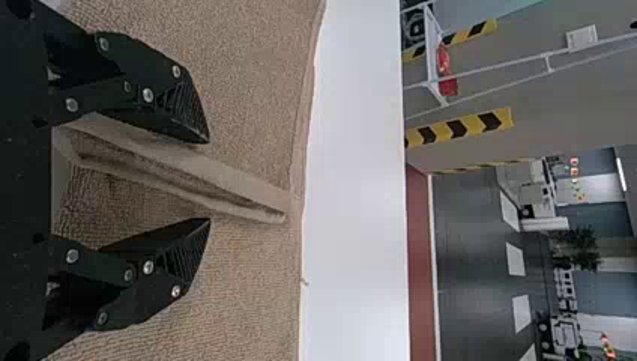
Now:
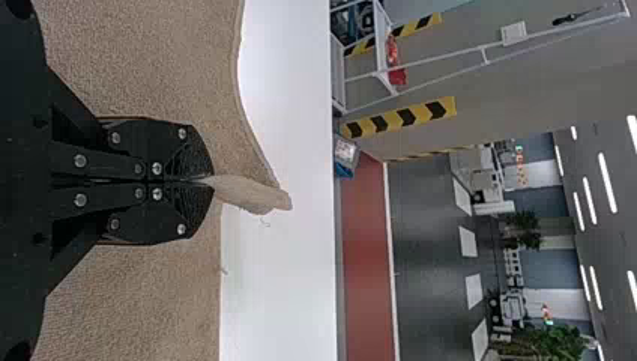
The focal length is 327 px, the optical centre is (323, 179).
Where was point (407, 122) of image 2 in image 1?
[458, 134]
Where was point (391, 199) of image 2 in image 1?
[435, 213]
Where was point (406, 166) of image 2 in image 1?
[451, 178]
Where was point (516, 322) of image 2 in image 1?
[570, 351]
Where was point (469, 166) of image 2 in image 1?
[518, 178]
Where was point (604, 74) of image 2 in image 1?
out of view
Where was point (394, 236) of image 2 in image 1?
[438, 252]
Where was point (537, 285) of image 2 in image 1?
[593, 310]
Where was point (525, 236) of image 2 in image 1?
[579, 256]
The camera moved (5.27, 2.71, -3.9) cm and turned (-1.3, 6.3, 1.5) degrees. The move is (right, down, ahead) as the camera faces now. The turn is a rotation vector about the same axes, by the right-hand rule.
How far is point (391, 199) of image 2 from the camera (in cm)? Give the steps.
Match in image 1: (435, 213)
Lens distortion: small
Corrected for the turn = (435, 213) rotated by (1.3, -6.3, -1.5) degrees = (397, 202)
Disparity in x = 397 − 391 = 6 px, too small to triangulate
Depth ≈ 316.1 cm
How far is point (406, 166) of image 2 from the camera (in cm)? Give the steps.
Match in image 1: (451, 178)
Lens distortion: small
Corrected for the turn = (451, 178) rotated by (1.3, -6.3, -1.5) degrees = (411, 168)
Disparity in x = 411 − 406 = 5 px, too small to triangulate
Depth ≈ 375.0 cm
